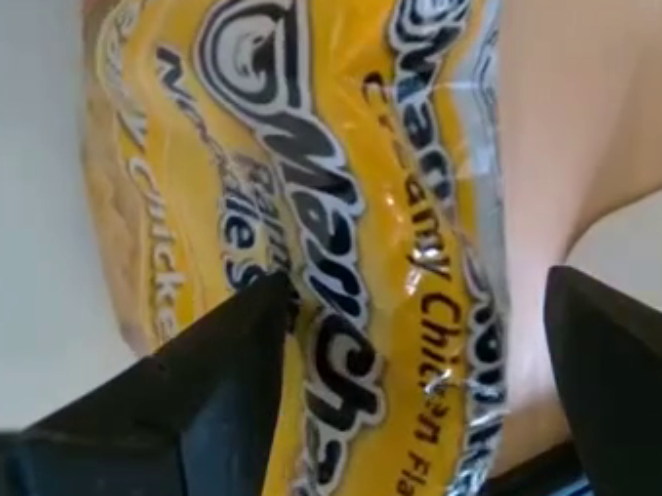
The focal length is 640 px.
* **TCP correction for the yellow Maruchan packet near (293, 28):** Left 1.8 centimeters and up 4.8 centimeters.
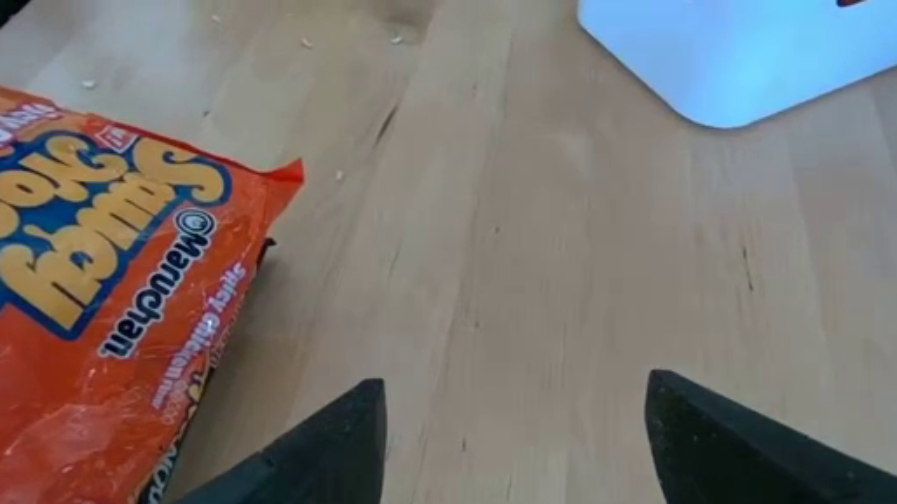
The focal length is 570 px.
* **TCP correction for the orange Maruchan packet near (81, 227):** Left 10.8 centimeters and up 2.5 centimeters.
